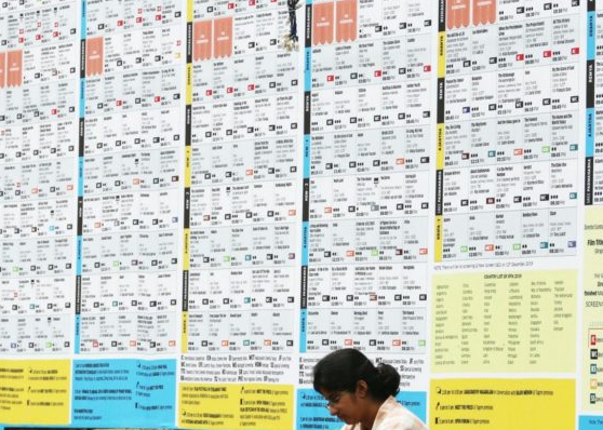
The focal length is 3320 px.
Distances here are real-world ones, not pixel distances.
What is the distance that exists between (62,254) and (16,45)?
1276mm

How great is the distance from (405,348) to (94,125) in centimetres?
325

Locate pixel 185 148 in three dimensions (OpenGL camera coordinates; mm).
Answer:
(-545, 312, -15580)

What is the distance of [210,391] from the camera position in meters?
15.0

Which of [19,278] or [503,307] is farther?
[19,278]

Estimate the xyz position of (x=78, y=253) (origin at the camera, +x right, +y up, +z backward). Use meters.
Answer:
(-1.11, -0.19, -16.46)

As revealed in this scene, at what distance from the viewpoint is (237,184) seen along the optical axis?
49.6ft

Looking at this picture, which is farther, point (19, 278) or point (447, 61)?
point (19, 278)

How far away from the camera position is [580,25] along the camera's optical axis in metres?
12.9

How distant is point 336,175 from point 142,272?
1.76 metres

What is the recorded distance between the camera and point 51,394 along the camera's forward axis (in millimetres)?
16402

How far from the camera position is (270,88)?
14929mm

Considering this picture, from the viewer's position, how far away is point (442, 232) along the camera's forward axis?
13.5 meters

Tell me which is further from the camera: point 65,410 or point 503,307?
point 65,410

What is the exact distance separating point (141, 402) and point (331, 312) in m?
1.60

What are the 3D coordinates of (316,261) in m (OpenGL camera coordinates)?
(0.06, -0.20, -14.44)

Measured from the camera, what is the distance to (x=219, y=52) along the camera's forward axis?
1540cm

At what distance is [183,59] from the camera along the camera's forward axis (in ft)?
51.5

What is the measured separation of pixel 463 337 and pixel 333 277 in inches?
46.4

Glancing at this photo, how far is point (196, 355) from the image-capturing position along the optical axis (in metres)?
15.2

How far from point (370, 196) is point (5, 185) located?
3635 millimetres
